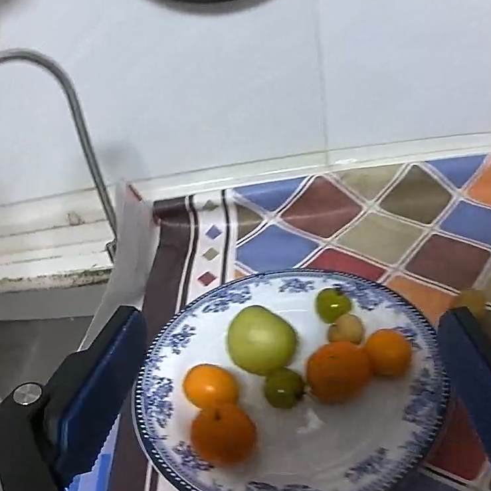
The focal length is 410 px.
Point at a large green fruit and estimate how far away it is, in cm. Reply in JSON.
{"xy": [262, 341], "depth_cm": 25.6}
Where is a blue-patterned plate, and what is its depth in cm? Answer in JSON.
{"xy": [321, 464], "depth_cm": 20.7}
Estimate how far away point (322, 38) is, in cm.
39.0
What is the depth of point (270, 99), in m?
0.415
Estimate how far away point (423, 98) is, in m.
0.434
